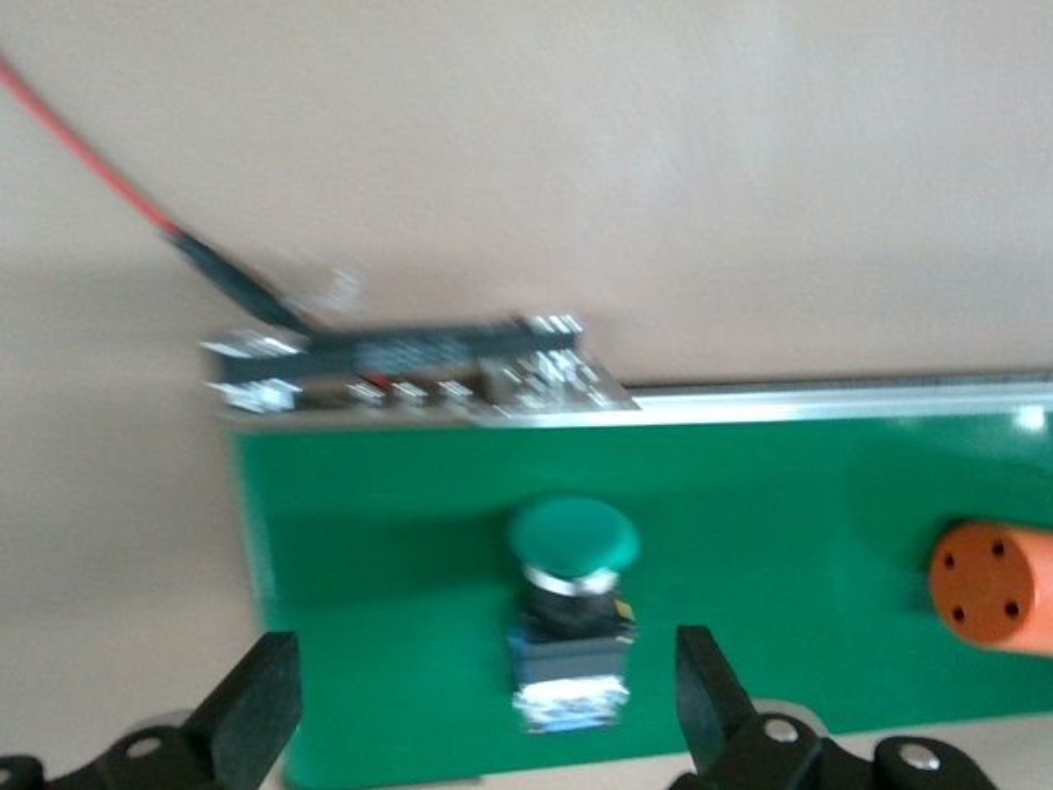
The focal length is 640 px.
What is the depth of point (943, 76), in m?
0.261
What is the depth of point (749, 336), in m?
0.285
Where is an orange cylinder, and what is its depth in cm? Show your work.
Position in the image: (989, 568)
Edges: (991, 522), (991, 647)
Span in pixels = 647 − 522 = 125 px
Real span ≈ 4.4 cm
Distance from the camera = focal length × real span / span in pixels = 640 × 4.4 / 125 = 22.5 cm
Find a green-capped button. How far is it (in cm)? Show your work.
Position in the image: (568, 535)
Edges: (509, 537), (637, 537)
Span in pixels = 637 − 509 = 128 px
Real span ≈ 4.4 cm
Distance from the camera = focal length × real span / span in pixels = 640 × 4.4 / 128 = 22.0 cm
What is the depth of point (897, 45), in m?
0.254
